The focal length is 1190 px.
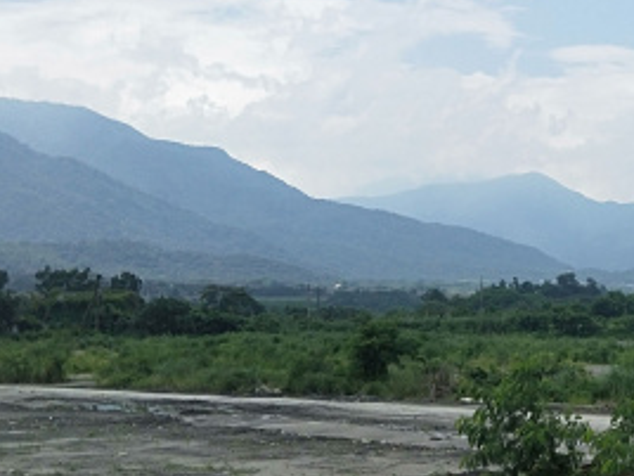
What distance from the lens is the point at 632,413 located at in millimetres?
12227

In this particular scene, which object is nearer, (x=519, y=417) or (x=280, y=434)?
(x=519, y=417)

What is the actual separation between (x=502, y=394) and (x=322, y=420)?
78.4 ft

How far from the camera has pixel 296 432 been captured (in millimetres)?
32949

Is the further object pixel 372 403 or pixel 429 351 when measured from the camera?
pixel 429 351

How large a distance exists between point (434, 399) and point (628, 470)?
30482mm

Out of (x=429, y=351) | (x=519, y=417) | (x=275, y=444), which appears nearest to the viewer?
(x=519, y=417)

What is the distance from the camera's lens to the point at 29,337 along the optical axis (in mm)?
82619

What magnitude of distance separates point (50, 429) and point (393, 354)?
16.4 metres

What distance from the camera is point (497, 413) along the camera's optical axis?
1293 centimetres

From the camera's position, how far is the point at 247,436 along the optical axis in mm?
31883

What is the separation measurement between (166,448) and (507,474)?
1724cm

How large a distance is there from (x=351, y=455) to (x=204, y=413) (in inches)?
554

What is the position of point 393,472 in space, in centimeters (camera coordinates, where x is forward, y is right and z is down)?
(2353, 153, 459)

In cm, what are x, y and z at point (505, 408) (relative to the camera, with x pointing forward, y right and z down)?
(1289, 205, 186)

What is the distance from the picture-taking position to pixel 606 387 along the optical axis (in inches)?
1455

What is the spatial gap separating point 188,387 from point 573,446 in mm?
39872

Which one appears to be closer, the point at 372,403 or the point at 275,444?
the point at 275,444

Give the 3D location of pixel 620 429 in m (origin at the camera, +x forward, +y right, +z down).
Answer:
(12.08, 3.14, 2.00)

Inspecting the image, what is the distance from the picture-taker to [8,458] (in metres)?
27.5

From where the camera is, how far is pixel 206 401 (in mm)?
45244

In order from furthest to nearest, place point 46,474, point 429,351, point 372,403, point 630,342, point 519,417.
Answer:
point 630,342, point 429,351, point 372,403, point 46,474, point 519,417

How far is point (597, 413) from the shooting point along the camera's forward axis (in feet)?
110
